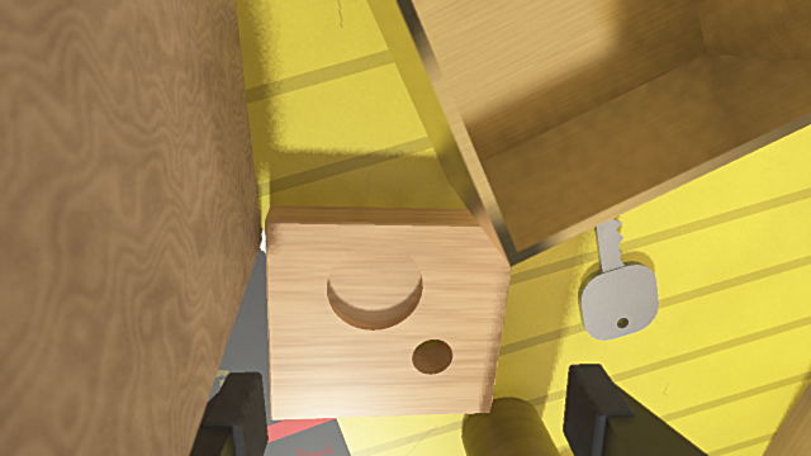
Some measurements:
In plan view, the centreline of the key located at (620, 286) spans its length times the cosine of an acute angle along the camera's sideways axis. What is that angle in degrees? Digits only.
75

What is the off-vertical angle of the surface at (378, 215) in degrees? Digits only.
0

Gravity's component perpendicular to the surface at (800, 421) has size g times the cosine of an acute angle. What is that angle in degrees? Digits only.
90

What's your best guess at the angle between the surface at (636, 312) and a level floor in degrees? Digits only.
0

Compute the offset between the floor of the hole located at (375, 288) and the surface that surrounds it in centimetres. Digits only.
0.4

